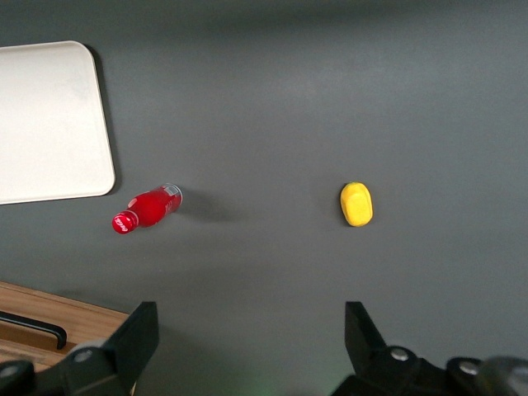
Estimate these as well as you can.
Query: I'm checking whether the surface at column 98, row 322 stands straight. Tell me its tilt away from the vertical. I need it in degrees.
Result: 23
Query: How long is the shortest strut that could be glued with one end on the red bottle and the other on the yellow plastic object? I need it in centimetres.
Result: 28
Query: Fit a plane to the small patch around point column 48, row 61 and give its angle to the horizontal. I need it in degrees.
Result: 1
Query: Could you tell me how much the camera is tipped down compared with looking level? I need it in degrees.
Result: 79
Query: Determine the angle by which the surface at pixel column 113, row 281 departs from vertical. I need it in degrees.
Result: 90
